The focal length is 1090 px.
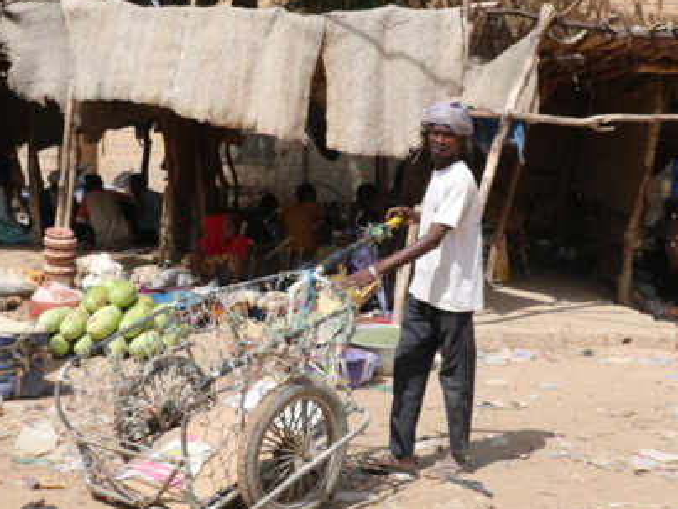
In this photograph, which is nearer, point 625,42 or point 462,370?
point 462,370

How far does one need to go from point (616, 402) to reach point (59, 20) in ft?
19.0

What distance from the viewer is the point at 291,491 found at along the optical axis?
15.0 ft

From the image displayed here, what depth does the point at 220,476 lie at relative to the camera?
450cm

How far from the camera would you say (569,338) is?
955 cm

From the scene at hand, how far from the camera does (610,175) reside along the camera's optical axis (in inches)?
490

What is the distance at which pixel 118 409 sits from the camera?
472 centimetres

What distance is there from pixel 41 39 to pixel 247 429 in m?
6.57

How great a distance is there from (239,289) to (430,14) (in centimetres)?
455

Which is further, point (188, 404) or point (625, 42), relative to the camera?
point (625, 42)

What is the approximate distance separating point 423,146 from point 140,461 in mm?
6212

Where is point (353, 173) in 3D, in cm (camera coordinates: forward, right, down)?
(1876, 24, -139)

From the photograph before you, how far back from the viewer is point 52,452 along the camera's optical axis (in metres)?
5.45

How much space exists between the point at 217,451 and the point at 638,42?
6.93 metres

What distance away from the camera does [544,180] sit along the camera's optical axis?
14.1 meters

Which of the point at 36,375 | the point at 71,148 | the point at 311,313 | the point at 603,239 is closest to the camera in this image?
the point at 311,313

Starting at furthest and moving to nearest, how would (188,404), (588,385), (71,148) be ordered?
(71,148), (588,385), (188,404)

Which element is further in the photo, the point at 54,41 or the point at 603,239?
the point at 603,239

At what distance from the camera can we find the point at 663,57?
10458 millimetres

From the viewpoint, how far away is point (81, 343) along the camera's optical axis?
25.3 feet

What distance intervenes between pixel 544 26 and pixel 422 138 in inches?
53.4

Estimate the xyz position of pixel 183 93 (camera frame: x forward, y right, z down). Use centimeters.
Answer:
(912, -131, -136)

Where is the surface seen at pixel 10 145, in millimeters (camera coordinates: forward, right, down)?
(15517, -4780, -1587)
